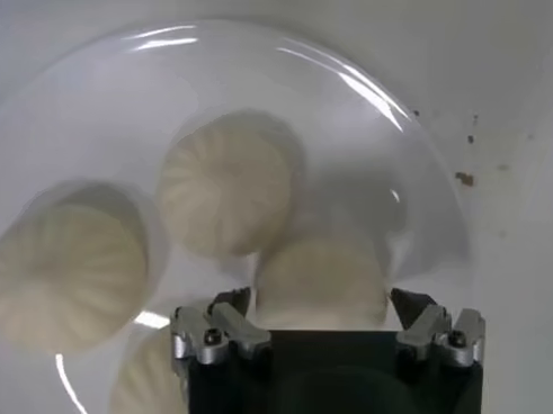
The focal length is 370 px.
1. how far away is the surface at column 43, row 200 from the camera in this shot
around 23.1 centimetres
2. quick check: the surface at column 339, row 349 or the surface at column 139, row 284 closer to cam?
the surface at column 339, row 349
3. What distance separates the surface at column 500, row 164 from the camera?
around 25.8 centimetres
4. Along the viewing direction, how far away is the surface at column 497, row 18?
around 26.8 centimetres
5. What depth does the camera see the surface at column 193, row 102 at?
around 24.1 centimetres
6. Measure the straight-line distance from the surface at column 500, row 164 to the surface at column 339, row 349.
around 19.2 centimetres
